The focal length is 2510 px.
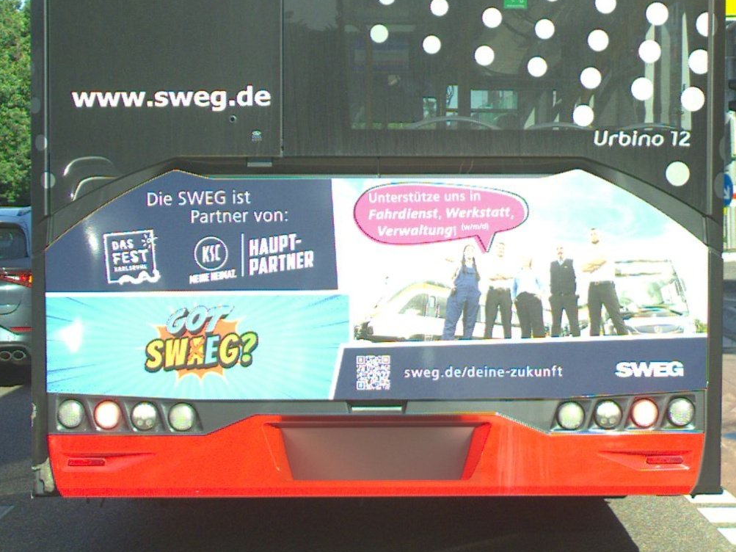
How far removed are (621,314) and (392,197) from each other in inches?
40.1

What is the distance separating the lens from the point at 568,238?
29.8ft

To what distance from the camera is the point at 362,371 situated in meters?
9.04

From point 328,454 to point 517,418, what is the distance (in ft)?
2.30

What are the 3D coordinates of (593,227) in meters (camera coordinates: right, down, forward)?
(0.81, -0.18, 9.04)

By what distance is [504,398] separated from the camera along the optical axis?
9037 millimetres

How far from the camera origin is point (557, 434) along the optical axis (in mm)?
9048

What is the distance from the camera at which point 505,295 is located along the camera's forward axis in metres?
9.06

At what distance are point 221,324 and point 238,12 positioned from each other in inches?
44.1

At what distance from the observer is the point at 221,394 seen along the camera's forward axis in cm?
910

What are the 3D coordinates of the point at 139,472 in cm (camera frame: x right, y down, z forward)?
(-83, 71, 914)

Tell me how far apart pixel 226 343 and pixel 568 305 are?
4.06ft

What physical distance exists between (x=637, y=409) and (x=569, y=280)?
54 centimetres

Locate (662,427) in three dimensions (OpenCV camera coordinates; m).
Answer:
(1.07, 0.55, 9.11)

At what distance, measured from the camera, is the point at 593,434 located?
9.08m

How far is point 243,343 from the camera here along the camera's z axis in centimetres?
908

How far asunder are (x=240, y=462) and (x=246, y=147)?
1131 millimetres

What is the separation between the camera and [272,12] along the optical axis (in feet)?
29.6
